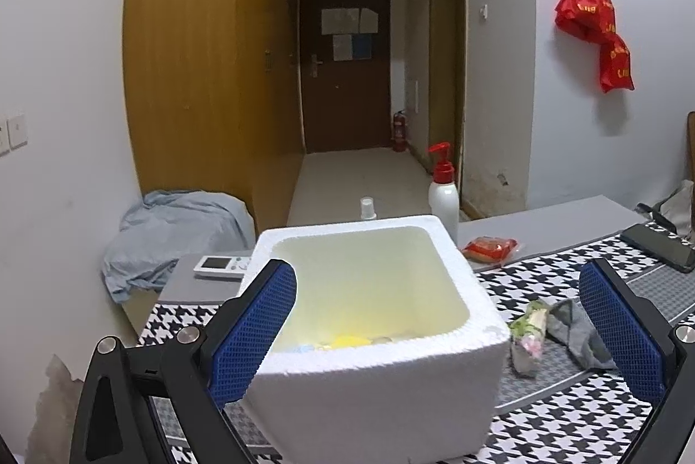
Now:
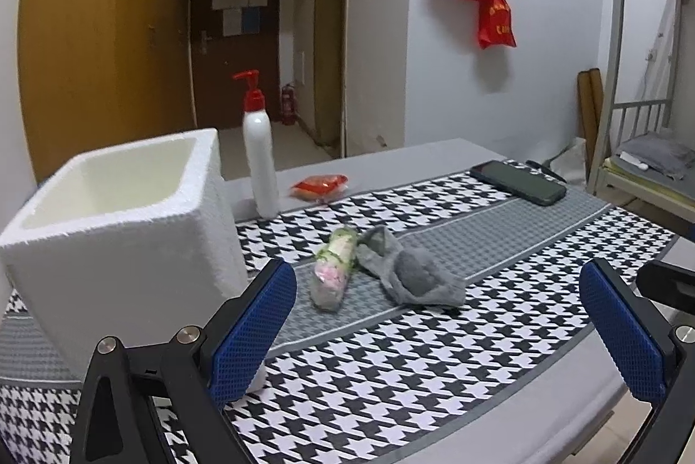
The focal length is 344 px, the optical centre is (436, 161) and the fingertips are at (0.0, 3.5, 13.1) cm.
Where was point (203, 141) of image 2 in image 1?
[436, 234]
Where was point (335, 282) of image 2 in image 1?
[539, 353]
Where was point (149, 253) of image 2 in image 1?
[449, 373]
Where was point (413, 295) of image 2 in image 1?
[600, 362]
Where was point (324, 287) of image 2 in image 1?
[531, 358]
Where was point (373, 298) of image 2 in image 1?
[562, 364]
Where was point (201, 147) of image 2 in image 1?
[444, 245]
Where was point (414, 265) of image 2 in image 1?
[599, 336]
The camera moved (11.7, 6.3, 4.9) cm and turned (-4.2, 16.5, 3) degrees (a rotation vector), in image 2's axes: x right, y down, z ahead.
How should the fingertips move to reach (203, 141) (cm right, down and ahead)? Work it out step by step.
Match in image 1: (436, 234)
Lens distortion: too large to triangulate
Estimated depth ≈ 24.3 cm
Right of the camera ≈ -19.8 cm
Down from the camera ≈ -1.7 cm
Offset = (right, down, depth) - fingertips = (-19.8, -1.7, 24.3) - (0.0, 3.5, 13.1) = (-19.8, -5.2, 11.2) cm
Would closing now pinch that exact spot? no
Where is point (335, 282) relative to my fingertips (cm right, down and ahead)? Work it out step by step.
Match in image 1: (539, 353)
Lens distortion: too large to triangulate
Estimated depth ≈ 29.5 cm
Right of the camera ≈ -9.4 cm
Down from the camera ≈ 11.2 cm
Offset = (right, down, depth) - fingertips = (-9.4, 11.2, 29.5) - (0.0, 3.5, 13.1) = (-9.4, 7.7, 16.4) cm
Would closing now pinch that exact spot? no
